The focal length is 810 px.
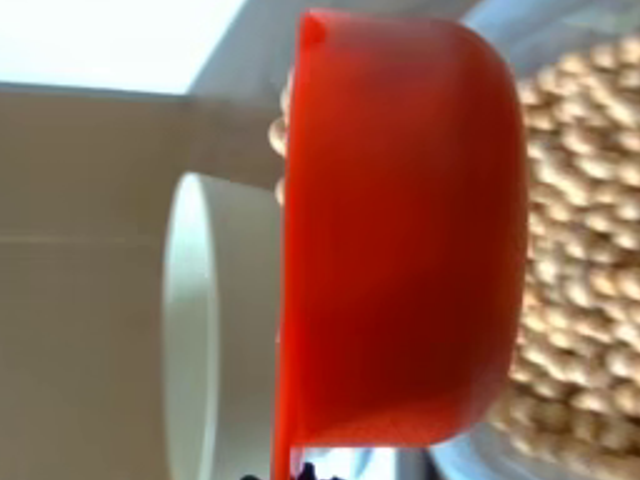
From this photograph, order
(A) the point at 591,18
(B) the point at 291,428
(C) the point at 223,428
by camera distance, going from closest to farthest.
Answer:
(B) the point at 291,428
(A) the point at 591,18
(C) the point at 223,428

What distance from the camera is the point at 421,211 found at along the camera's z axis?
94 mm

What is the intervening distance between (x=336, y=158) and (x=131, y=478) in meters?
1.15

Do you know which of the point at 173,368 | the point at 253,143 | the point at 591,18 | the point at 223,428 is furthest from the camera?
the point at 253,143

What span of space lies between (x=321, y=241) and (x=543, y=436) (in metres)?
0.12

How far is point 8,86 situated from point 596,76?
1.08m

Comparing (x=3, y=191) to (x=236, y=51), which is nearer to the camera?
(x=236, y=51)

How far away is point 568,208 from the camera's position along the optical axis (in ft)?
0.61

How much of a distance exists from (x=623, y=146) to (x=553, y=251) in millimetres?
28

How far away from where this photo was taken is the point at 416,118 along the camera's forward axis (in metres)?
0.10

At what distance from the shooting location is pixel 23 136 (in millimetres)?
1123

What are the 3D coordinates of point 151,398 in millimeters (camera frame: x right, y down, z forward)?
(-247, 232, 1162)

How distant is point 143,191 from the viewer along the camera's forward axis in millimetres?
1168

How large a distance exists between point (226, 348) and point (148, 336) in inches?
34.14

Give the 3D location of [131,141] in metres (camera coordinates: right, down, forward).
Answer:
(-0.275, -0.143, 1.165)

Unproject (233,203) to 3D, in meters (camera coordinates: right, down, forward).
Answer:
(-0.040, -0.016, 0.368)

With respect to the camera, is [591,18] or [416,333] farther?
[591,18]

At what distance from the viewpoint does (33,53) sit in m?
0.99

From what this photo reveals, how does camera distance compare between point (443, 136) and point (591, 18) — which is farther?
point (591, 18)

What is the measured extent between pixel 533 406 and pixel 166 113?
1051mm

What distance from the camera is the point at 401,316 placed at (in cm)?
9.3

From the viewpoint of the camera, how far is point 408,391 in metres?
0.10

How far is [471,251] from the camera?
95 mm
